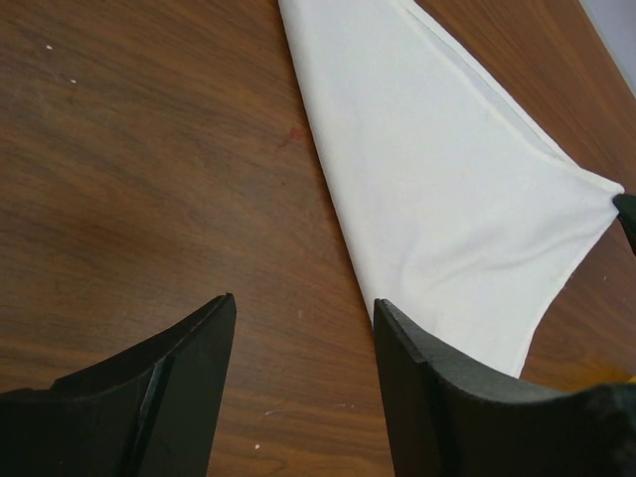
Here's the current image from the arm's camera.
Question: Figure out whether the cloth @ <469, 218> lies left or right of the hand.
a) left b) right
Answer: b

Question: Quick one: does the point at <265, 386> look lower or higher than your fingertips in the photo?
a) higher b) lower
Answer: b

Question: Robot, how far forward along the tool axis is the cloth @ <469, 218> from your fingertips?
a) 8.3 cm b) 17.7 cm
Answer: b

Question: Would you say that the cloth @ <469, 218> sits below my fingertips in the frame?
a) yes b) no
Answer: b

